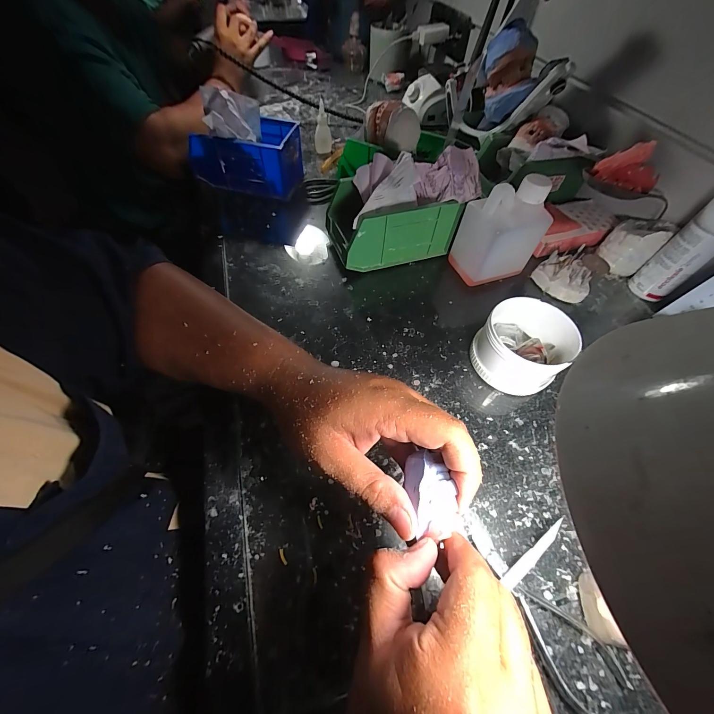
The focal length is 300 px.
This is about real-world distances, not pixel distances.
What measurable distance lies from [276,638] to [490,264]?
1.455 ft

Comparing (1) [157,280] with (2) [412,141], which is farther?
(2) [412,141]

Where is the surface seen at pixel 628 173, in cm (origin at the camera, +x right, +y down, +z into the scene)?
(34.1, -23.0, 38.2)

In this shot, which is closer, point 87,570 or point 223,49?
point 87,570

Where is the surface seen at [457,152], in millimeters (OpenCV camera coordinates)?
(139, -283, 422)

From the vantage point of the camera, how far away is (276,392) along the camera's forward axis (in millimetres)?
228

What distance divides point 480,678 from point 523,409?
264mm

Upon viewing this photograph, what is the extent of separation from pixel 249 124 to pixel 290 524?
0.58 m

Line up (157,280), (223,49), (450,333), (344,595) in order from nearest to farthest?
(344,595)
(157,280)
(450,333)
(223,49)

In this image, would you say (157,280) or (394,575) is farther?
(157,280)

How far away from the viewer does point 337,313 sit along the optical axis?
15.66 inches

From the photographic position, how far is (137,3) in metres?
0.61

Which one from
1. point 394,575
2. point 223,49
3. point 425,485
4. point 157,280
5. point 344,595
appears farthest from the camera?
point 223,49

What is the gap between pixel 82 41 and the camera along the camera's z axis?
51.7 centimetres

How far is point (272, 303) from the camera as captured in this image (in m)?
0.40

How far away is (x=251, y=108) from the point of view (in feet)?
1.60

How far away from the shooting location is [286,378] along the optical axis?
228 mm

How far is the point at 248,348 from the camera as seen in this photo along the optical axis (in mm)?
253

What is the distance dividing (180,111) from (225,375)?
2.029 feet

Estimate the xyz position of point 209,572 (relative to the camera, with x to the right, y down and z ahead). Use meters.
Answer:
(-0.119, 0.174, 0.247)

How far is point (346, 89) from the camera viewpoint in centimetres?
83.2

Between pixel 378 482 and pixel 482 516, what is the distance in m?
0.15
